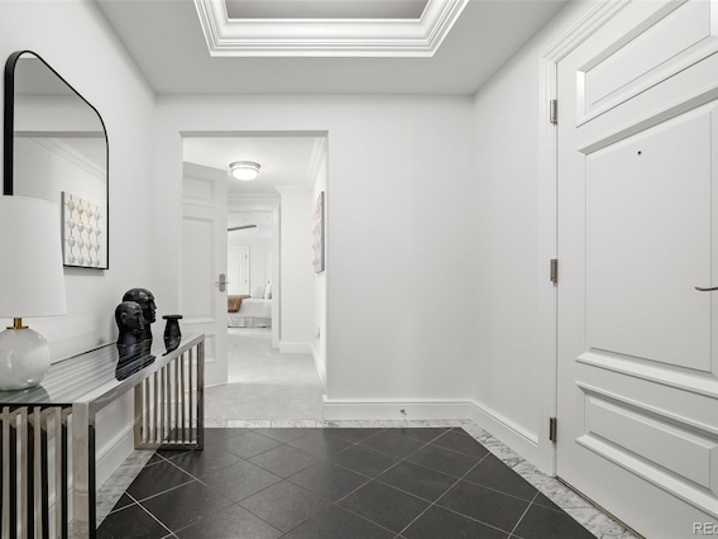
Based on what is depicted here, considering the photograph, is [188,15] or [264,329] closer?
[188,15]

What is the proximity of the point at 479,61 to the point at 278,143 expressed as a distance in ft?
7.52

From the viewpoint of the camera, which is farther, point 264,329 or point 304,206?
point 264,329

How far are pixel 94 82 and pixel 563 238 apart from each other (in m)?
2.42

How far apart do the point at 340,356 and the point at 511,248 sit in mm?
1375

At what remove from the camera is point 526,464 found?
7.27 ft

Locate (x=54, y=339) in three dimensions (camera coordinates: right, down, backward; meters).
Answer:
(-1.22, 0.28, -1.70)

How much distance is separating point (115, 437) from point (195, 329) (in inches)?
59.0

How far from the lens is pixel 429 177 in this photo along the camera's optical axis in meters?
2.99

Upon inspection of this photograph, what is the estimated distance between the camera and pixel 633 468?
160 centimetres

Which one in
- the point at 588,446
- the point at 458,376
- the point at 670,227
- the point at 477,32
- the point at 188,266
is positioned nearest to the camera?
the point at 670,227

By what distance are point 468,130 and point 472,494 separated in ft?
7.68

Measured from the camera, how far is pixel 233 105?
2985 mm

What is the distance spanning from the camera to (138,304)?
7.18ft

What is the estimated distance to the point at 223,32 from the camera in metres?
2.43

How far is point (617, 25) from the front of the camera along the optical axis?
1697 mm

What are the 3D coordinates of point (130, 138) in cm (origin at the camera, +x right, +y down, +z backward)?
(-135, -78, -250)

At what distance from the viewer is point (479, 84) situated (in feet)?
9.34

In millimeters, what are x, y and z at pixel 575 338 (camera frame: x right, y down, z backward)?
(1034, 328, -1946)

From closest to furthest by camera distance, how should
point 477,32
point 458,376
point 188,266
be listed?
1. point 477,32
2. point 458,376
3. point 188,266

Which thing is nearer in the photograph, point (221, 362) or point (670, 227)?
point (670, 227)

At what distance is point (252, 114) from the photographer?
118 inches

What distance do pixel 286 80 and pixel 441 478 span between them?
8.47 feet
